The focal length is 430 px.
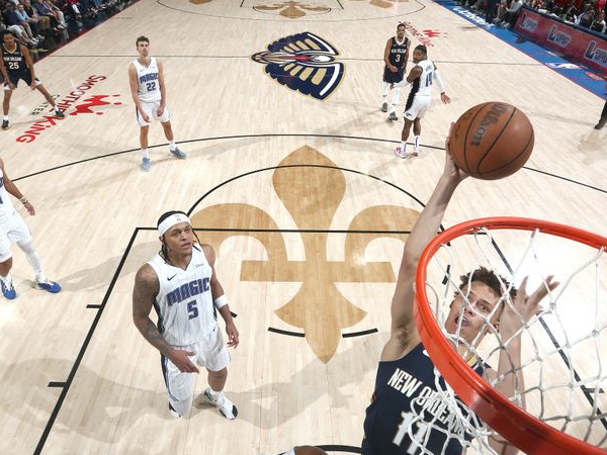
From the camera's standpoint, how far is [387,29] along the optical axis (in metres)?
15.5

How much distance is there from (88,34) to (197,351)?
14.3 m

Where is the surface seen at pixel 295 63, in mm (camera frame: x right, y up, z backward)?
(-202, 4421, -11767)

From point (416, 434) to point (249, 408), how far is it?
73.5 inches

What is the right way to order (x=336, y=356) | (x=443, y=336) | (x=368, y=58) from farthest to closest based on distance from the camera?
(x=368, y=58) > (x=336, y=356) > (x=443, y=336)

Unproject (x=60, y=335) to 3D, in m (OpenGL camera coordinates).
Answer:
(-2.34, -1.04, -4.10)

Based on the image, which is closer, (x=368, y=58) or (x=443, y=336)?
(x=443, y=336)

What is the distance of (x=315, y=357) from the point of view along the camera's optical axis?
3969mm

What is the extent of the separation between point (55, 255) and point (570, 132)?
30.0ft

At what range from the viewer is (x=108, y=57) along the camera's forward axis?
11802 millimetres

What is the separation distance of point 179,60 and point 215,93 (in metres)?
2.87

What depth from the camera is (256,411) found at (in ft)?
11.5

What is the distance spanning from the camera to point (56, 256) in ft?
16.6

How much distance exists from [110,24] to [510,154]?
1626cm

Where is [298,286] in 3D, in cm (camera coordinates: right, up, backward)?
(-5, -66, -475)

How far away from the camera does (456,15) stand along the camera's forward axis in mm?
18215

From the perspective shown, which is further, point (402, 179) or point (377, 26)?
point (377, 26)

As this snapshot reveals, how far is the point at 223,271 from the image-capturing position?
490cm

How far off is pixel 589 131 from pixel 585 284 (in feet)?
16.9

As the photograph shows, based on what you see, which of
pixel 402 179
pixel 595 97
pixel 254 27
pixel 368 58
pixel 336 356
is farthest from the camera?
pixel 254 27

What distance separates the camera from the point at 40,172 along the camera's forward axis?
21.8 ft

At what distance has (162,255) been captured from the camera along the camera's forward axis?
276cm

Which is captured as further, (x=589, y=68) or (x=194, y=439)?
(x=589, y=68)
